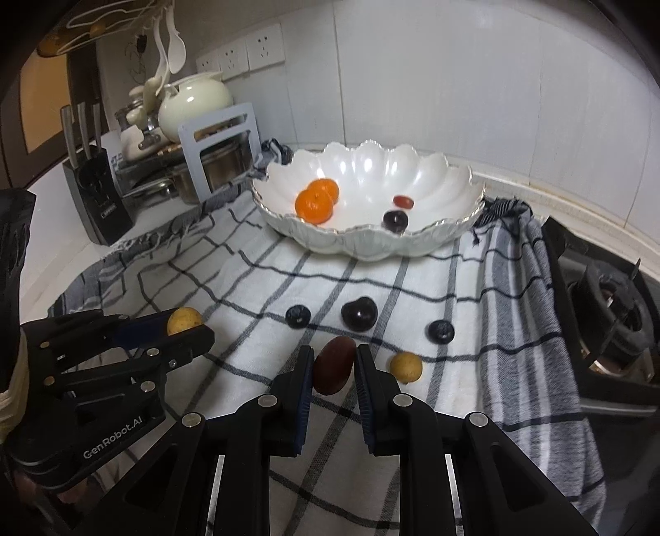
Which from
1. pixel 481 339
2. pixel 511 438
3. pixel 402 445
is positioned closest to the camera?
pixel 402 445

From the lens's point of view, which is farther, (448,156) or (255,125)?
(255,125)

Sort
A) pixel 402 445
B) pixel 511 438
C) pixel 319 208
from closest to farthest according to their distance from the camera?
1. pixel 402 445
2. pixel 511 438
3. pixel 319 208

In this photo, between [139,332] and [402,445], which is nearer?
[402,445]

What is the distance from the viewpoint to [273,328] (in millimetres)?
213

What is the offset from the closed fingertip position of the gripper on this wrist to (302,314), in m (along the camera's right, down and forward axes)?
(-0.027, -0.010, 0.079)

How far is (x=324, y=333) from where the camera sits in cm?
20.6

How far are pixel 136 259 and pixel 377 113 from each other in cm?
46.4

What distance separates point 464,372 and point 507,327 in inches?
2.34

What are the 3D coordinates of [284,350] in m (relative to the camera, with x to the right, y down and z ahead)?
(-0.040, 0.054, 0.196)

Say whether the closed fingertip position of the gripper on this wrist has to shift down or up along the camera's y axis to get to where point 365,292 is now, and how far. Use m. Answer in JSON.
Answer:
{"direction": "up", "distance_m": 0.028}

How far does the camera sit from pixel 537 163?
283 mm

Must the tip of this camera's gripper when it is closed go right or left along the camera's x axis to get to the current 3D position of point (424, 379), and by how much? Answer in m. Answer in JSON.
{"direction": "right", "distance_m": 0.064}

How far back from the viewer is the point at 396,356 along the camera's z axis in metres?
0.169

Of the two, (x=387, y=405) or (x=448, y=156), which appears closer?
(x=387, y=405)

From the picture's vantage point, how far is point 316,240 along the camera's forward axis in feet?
0.736

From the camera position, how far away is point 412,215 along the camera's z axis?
1.032ft

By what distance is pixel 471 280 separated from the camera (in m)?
0.233

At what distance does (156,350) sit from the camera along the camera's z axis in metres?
0.103

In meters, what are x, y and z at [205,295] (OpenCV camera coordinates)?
(-0.137, 0.013, 0.246)

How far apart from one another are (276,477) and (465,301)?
21.2cm

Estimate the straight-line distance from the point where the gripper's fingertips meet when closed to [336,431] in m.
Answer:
0.063

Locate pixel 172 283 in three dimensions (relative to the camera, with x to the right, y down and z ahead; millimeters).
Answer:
(-199, 0, 268)

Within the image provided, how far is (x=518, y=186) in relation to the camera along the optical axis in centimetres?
31.8

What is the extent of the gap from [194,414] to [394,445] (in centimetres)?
6.5

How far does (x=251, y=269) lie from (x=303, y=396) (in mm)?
212

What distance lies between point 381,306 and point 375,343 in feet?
0.124
